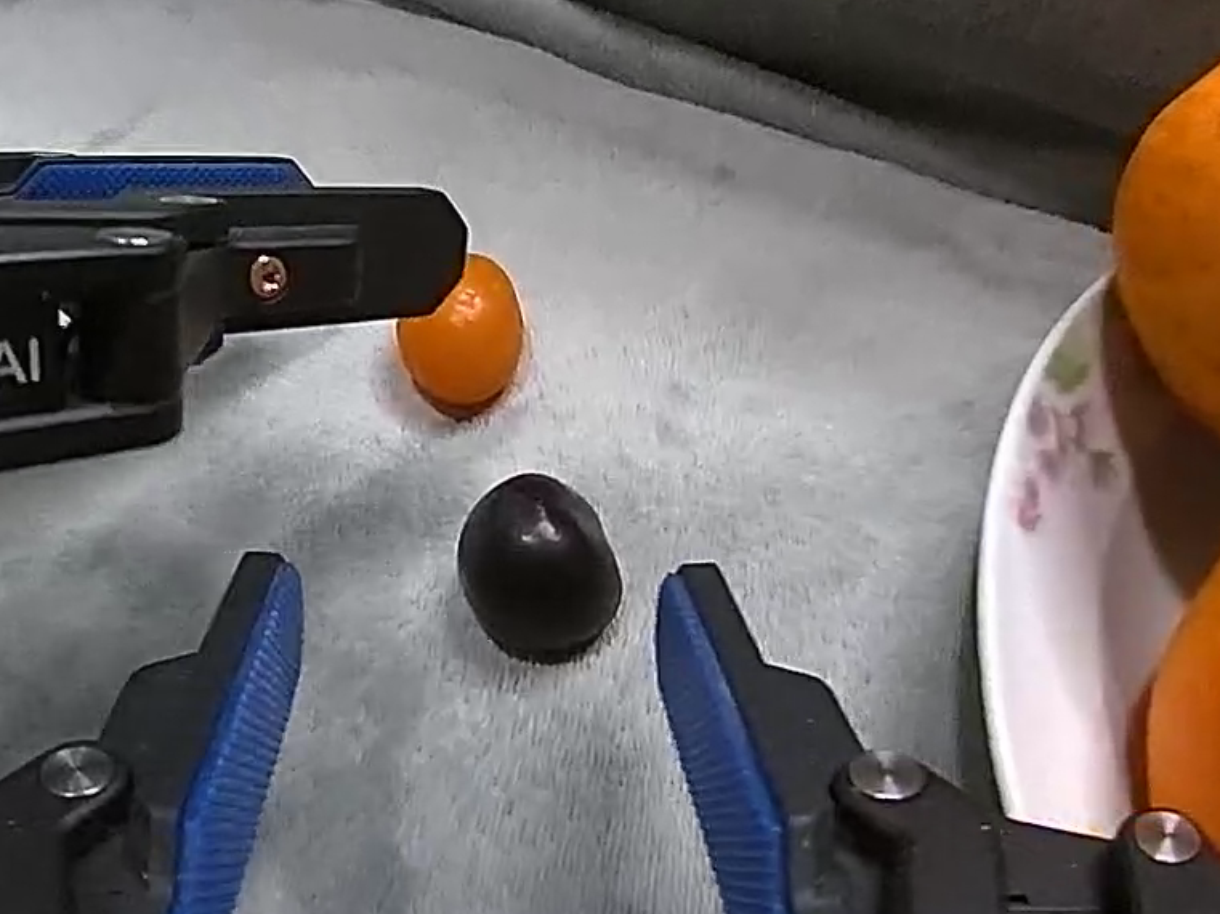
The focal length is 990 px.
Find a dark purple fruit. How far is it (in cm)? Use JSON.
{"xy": [537, 563], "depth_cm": 14.1}
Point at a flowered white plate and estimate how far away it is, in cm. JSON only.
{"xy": [1116, 497], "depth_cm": 13.1}
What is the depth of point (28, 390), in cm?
7.6
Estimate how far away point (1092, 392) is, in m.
0.136
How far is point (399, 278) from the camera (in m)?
0.142
